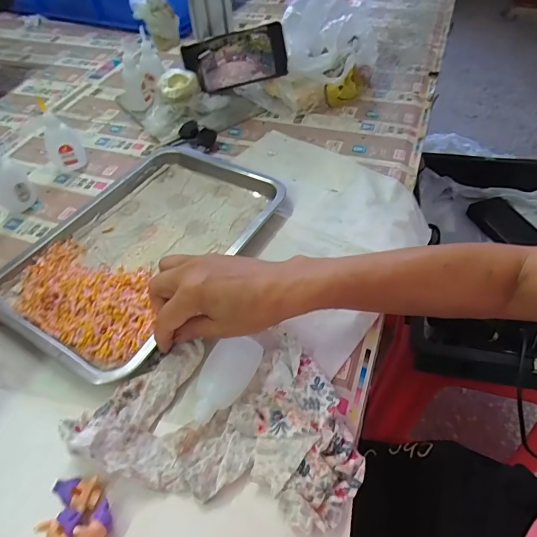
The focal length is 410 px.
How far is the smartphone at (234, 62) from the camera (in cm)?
65.3
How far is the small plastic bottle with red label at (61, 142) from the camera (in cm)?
56.5
